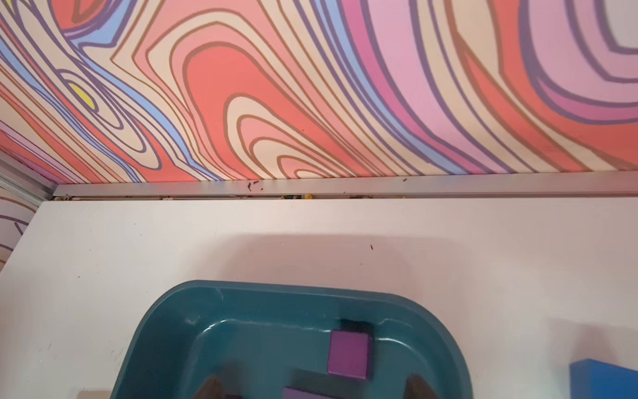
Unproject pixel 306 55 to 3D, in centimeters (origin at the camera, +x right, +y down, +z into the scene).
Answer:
(-1.1, -10.8, 26.0)

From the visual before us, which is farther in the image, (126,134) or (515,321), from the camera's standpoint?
(126,134)

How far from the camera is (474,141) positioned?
29.7cm

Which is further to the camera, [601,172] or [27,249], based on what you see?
[27,249]

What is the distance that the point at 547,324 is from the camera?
0.751 feet

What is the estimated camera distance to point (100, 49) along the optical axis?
0.960ft

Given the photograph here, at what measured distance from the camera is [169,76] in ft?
0.993

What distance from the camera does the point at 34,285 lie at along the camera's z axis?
407 millimetres

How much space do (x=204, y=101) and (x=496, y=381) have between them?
0.338 m

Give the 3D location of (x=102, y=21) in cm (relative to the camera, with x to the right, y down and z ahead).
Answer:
(-18.6, -14.2, 27.1)

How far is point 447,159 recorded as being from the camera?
321mm

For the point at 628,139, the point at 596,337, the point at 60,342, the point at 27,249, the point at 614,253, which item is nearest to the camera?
the point at 596,337

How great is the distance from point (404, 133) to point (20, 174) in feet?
1.954

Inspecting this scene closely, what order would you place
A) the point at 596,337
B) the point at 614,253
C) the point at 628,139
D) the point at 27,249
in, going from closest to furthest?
the point at 596,337
the point at 614,253
the point at 628,139
the point at 27,249

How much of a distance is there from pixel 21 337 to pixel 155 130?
29.2 centimetres

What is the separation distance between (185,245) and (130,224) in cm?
10.5

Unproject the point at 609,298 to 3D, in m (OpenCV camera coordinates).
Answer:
(0.209, 0.067, 0.227)

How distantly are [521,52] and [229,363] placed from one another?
32.9 centimetres

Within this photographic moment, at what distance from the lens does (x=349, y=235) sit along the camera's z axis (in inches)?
12.29

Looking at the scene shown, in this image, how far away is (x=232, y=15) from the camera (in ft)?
0.804

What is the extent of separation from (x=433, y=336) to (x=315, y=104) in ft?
0.679

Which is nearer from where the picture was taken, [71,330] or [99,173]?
[71,330]

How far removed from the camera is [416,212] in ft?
0.995
